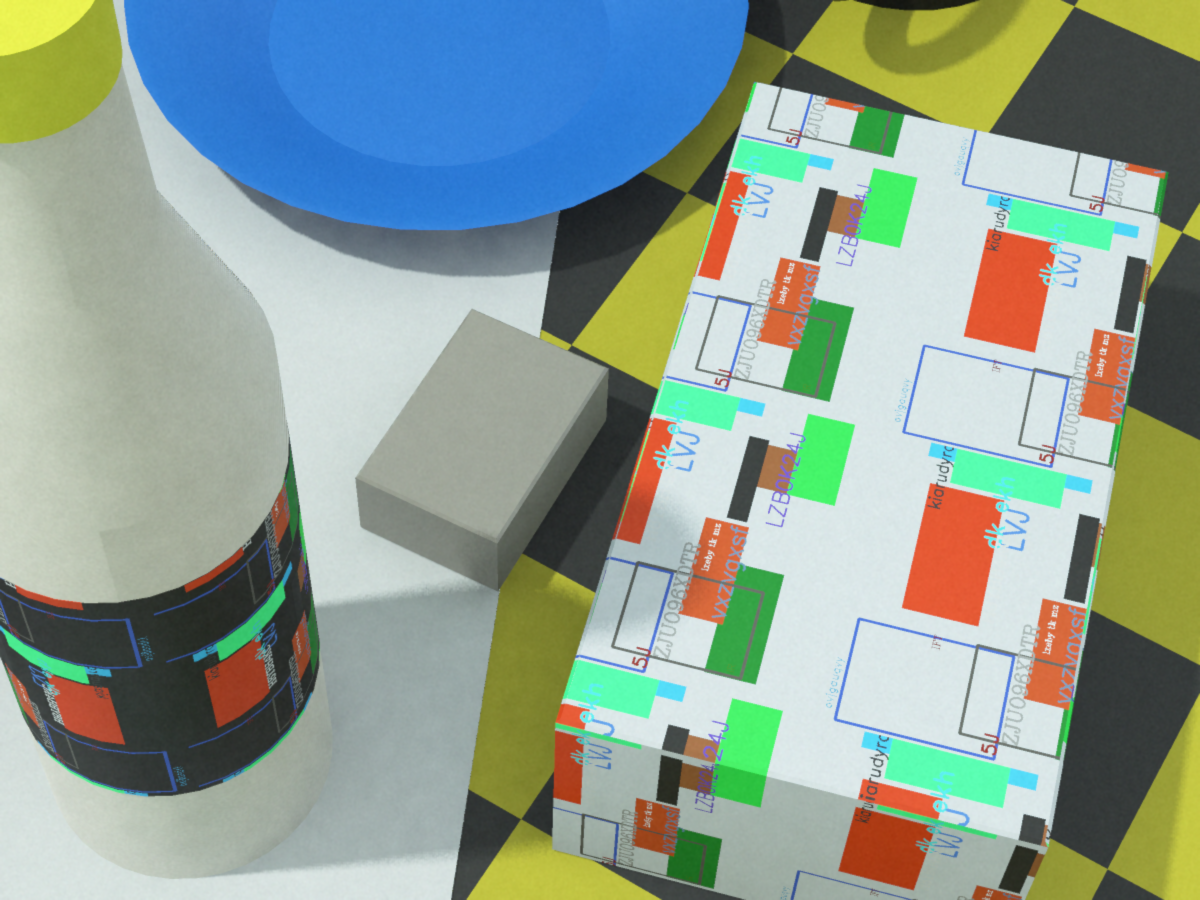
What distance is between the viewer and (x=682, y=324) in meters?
0.503

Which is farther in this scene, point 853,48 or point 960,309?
point 853,48

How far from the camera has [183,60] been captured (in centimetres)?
59.6

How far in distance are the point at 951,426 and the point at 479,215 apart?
0.442ft

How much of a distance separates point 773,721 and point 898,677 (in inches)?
1.03

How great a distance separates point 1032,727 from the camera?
17.87 inches

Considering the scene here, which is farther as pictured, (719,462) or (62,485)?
(719,462)

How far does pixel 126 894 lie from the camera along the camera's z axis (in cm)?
49.4

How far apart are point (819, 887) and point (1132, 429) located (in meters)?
0.148

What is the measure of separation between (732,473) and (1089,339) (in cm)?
8.3

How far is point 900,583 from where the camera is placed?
1.543ft

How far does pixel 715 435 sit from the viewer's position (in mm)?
488

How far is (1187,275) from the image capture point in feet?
1.934

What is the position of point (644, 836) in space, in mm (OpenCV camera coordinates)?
(9, 78, 484)

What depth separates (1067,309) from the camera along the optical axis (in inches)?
19.99

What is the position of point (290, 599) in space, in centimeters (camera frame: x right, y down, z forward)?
(-5.6, 2.7, 43.9)

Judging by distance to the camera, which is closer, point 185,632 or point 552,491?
point 185,632
